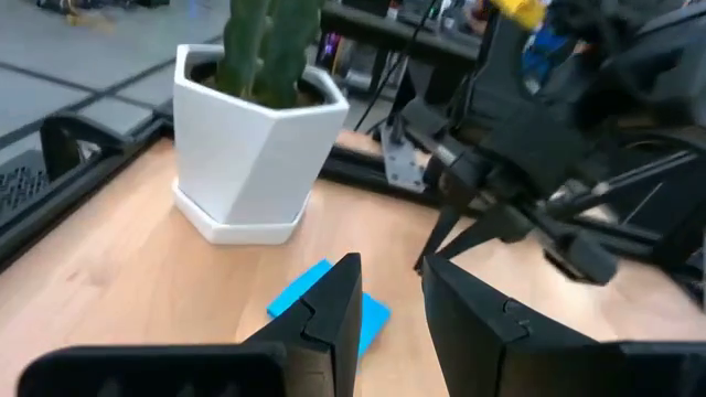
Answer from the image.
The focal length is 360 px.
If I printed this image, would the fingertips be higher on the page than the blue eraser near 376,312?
yes
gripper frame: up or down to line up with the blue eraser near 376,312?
down
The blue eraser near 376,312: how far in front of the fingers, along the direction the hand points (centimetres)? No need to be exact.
15 cm
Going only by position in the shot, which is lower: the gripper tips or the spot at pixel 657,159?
the gripper tips
